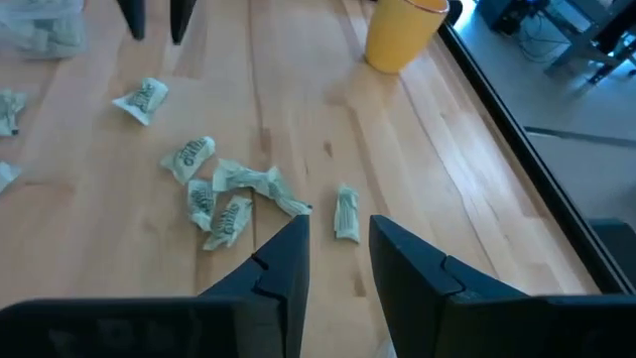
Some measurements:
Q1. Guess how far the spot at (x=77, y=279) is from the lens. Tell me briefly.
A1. 21.0 centimeters or so.

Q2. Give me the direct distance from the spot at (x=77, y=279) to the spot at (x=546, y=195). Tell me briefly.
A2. approx 48.4 centimeters

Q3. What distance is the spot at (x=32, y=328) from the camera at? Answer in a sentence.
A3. Its depth is about 3.4 centimeters.

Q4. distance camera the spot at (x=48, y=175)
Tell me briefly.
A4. Estimated at 24.2 centimeters.

